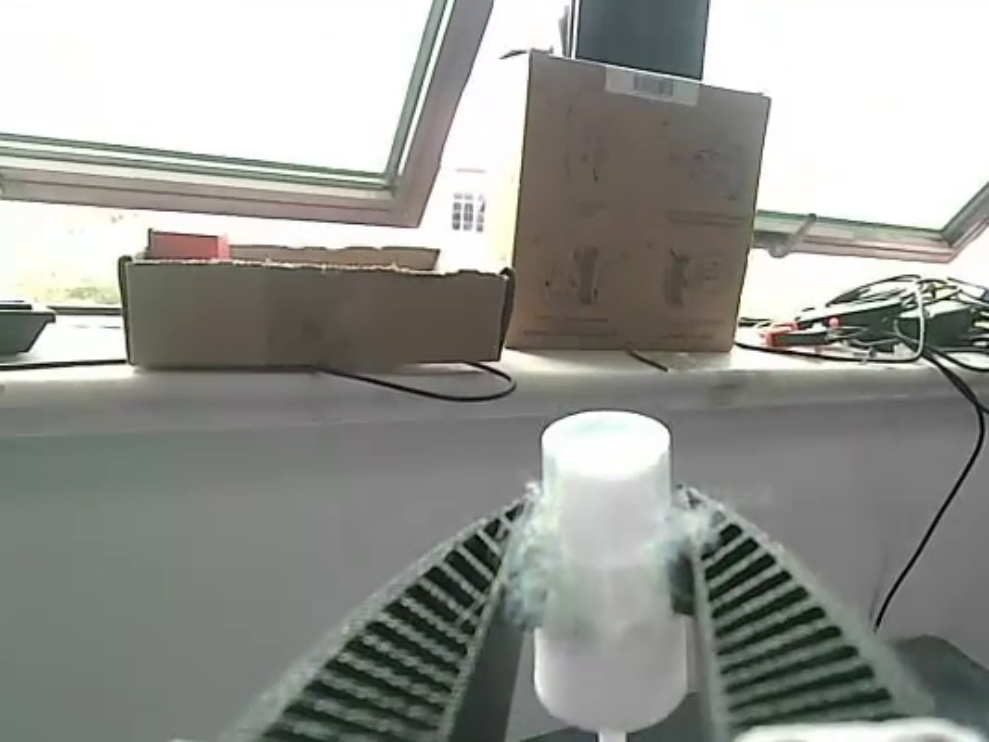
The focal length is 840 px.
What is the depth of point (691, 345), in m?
0.625
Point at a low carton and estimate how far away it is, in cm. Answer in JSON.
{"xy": [310, 314], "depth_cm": 41.1}
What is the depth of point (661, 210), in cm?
58.1
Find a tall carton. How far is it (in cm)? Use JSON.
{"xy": [635, 206], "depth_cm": 57.1}
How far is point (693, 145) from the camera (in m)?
0.575
